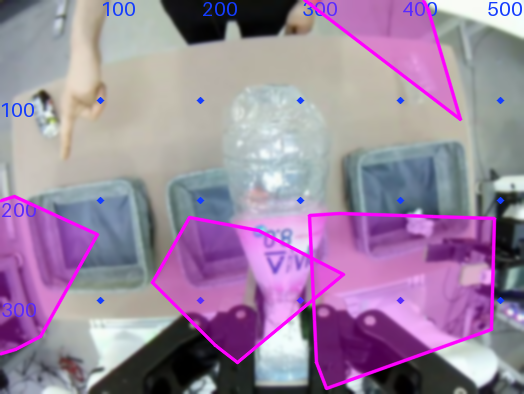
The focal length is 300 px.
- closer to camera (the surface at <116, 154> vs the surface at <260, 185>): The surface at <260, 185>
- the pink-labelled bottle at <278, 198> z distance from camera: 11.6cm
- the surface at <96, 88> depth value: 40.0cm
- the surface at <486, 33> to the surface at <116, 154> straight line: 250.2cm
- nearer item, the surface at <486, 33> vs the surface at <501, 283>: The surface at <501, 283>
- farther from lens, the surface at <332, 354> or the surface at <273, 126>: The surface at <273, 126>
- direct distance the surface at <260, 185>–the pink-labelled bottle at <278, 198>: 0.9cm
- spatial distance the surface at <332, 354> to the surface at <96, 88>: 48.9cm
